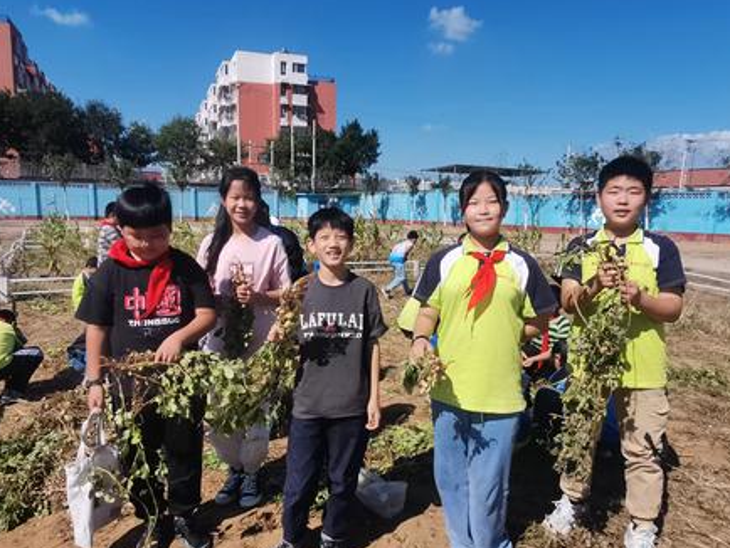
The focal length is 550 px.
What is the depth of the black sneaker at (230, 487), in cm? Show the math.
Edges: (234, 468), (224, 507)
True span parallel to the image plane ≈ 25.5 cm
Span in the image = √((234 - 224)² + (507 - 468)²) = 40 px
Distance from the camera = focal length × true span / span in the image = 550 × 25.5 / 40 = 350.6 cm
